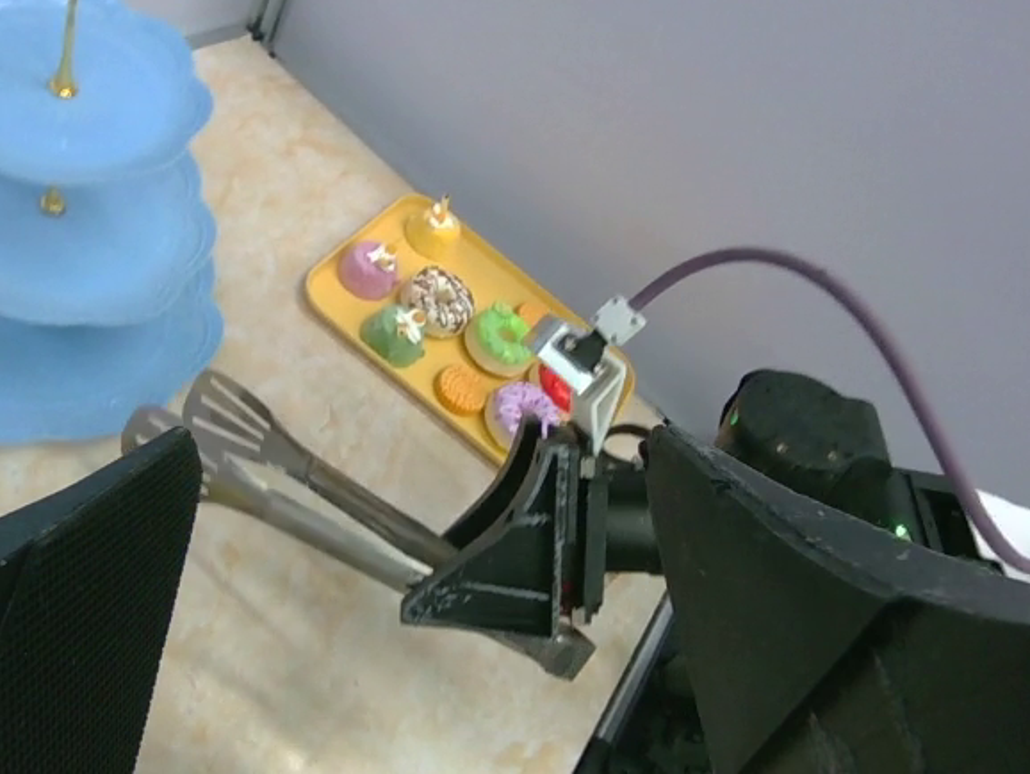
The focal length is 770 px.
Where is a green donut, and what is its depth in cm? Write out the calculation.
Position in the image: (501, 329)
Edges: (481, 312), (529, 360)
Span in the image = √((529 - 481)² + (360 - 312)²) = 68 px
True span ≈ 6.3 cm
Distance = focal length × true span / span in the image = 770 × 6.3 / 68 = 71.3 cm
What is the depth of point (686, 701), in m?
0.590
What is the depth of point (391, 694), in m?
0.517
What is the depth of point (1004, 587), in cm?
7.3
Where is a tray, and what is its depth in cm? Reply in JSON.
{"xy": [485, 270], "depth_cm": 80.2}
